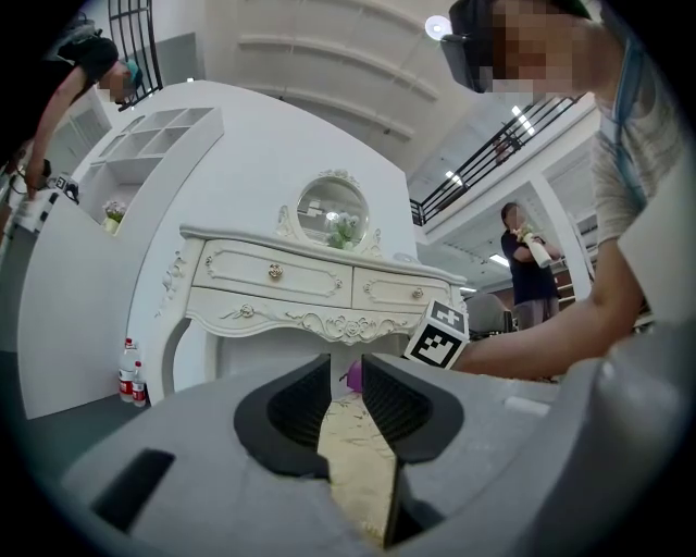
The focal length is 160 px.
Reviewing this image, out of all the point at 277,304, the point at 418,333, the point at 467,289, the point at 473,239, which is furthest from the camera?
the point at 467,289

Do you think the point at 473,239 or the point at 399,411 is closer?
the point at 399,411

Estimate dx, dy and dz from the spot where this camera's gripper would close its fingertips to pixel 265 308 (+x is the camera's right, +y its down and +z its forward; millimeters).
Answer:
(-188, 20, 226)

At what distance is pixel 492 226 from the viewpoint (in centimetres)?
250.3

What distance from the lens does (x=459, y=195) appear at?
2.605m

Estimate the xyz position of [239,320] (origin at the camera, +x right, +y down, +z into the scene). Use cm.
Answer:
(-22.9, 9.7, 30.7)

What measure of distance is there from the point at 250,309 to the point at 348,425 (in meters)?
0.282

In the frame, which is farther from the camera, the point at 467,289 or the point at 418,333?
the point at 467,289

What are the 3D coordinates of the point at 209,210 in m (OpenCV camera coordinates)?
(-0.753, -0.353, 0.705)

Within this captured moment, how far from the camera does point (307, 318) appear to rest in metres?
0.371

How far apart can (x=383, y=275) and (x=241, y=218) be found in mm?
775

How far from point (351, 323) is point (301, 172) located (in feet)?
3.389

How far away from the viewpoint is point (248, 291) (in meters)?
0.329

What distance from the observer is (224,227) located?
33.5cm

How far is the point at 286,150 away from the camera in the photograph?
99.7 cm

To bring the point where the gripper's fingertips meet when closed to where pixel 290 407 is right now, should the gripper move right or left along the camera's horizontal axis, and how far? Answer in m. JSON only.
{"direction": "left", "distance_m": 0.035}

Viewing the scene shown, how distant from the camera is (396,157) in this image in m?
4.438

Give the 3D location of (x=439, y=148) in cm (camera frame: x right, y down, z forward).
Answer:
(215.1, -295.9, 296.8)

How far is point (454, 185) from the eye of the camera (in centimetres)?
271.4

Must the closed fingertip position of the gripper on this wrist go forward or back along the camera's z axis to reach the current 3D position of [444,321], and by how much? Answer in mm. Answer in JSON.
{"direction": "forward", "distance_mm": 84}

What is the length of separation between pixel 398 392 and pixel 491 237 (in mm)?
4267

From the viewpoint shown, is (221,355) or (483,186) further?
(483,186)

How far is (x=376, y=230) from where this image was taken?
1021 millimetres

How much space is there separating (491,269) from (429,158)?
371.3 centimetres

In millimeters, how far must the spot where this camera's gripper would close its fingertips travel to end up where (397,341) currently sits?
892

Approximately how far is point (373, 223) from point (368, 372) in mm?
1037

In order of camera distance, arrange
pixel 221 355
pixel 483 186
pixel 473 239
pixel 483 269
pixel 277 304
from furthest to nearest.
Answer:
pixel 483 269
pixel 473 239
pixel 483 186
pixel 221 355
pixel 277 304
